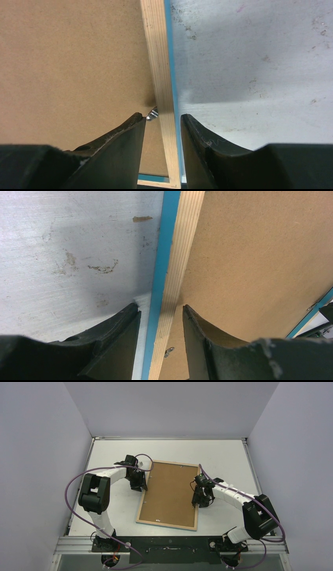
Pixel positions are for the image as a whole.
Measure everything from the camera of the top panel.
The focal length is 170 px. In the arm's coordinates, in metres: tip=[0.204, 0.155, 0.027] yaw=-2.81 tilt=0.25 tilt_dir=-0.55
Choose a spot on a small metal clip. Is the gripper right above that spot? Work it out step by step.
Small metal clip: at (152, 114)
Going straight down, the gripper lands at: (161, 114)
Gap right in the image ≈ -0.010 m
Gap up in the image ≈ -0.009 m
Image right, in the arm's axes = (cos(yaw), sin(yaw)) = (cos(-2.81), sin(-2.81)) = (-0.946, -0.326)
Image up, in the arm's axes = (-sin(yaw), cos(yaw)) = (0.326, -0.946)
Move = gap right * image right + gap up * image up = -0.010 * (-0.946, -0.326) + (-0.009) * (0.326, -0.946) = (0.007, 0.012) m
Goal = tip + move = (0.204, 0.155) + (0.007, 0.012) = (0.211, 0.167) m
Distance to move = sqrt(0.007^2 + 0.012^2) = 0.014 m
Lined up (within 0.02 m)? 0.014 < 0.02, so yes
